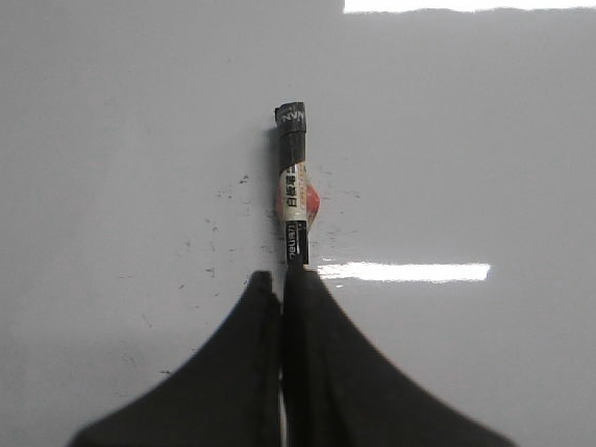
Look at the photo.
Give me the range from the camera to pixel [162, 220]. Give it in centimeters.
34.3 cm, roughly.
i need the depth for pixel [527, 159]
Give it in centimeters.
36.2 cm or so.
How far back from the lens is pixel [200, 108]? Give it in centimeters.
It's 35.4 cm away.
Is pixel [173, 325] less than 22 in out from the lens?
Yes.
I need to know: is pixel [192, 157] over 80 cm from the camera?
No.
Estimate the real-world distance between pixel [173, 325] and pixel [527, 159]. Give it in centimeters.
roughly 26.7 cm
